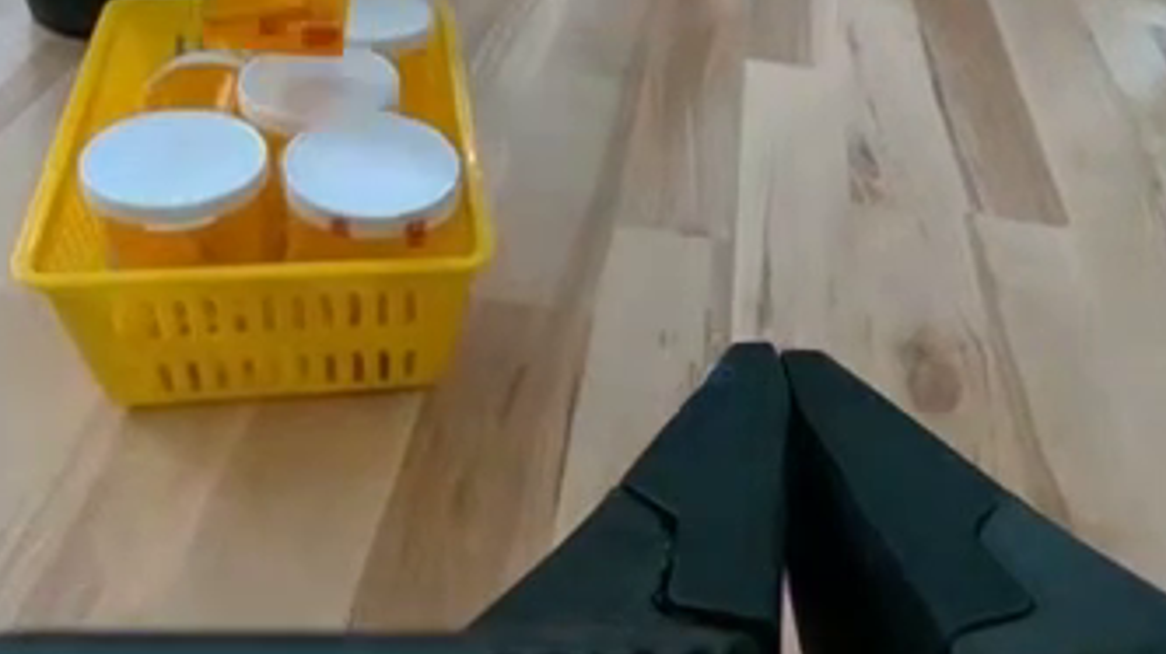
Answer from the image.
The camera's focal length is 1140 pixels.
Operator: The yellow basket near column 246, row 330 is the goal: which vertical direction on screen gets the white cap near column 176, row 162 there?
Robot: down
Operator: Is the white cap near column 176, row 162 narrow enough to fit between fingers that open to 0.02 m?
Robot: nope
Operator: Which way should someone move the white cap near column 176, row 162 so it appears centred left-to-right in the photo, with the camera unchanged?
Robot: right
